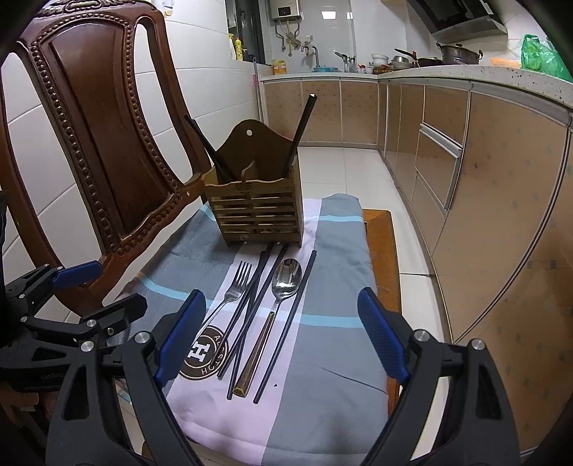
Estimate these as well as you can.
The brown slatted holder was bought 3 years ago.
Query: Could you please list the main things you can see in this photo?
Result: There is a fork, a spoon, some dark sticks, a brown slatted holder, a striped cloth, a wooden chair, cabinets and some pots.
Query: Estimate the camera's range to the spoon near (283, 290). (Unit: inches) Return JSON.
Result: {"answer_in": 11.2}
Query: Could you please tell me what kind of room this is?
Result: A kitchen
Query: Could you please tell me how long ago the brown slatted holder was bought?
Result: 3 years ago
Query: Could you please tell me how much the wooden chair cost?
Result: I'm sorry, but I can't tell the chair's price from the photo.
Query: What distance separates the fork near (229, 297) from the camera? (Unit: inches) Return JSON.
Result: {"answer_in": 11.6}
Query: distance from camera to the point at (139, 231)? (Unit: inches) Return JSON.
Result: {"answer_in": 12.0}
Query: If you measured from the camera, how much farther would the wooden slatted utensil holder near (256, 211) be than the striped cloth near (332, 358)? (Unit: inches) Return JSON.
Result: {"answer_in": 5.0}
